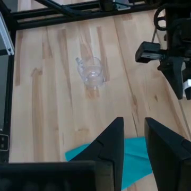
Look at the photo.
### Find the depth of the point at (35, 79).
[A] 1.005 meters [B] 0.606 meters [C] 1.664 meters
B

### Say the depth of the point at (6, 148).
[A] 0.268 meters [B] 0.507 meters
B

### I'd like the distance from the camera to the point at (151, 133).
[A] 0.089 meters [B] 0.044 meters
A

### Which object, the point at (174, 60) or the point at (60, 114), has more distance to the camera?
[A] the point at (60, 114) [B] the point at (174, 60)
A

### If I drew a straight line from the point at (151, 133) to the point at (174, 60), how long would it be?
[A] 0.246 meters [B] 0.098 meters [C] 0.061 meters [D] 0.155 meters
A

### What distance is the point at (30, 84) from the camera at?
[A] 1.107 meters [B] 0.600 meters
B

